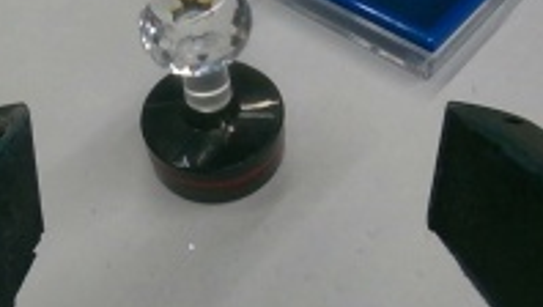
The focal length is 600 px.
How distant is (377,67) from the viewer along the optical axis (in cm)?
25.7

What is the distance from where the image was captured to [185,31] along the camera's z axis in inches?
6.81

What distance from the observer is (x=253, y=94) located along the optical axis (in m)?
0.217

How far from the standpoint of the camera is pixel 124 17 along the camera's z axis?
28.1 cm

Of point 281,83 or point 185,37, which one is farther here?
point 281,83

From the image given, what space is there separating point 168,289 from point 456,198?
4.84 inches

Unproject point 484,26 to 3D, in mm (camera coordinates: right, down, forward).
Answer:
(89, -54, 267)

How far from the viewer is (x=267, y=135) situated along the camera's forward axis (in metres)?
0.212

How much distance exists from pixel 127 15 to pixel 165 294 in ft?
0.472

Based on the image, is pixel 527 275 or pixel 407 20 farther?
pixel 407 20

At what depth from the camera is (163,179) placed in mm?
219

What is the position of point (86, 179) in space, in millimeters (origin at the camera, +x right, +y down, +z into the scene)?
(-73, 10, 229)

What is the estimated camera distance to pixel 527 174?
90mm

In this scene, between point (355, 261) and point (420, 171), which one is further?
point (420, 171)

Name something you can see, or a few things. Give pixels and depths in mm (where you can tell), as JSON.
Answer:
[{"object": "stamp", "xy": [215, 132], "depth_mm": 209}, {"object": "clear faceted knob", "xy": [196, 23]}]

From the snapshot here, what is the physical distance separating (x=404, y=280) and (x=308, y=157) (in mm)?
59

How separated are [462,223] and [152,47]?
0.356 ft

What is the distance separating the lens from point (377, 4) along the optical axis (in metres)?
0.257
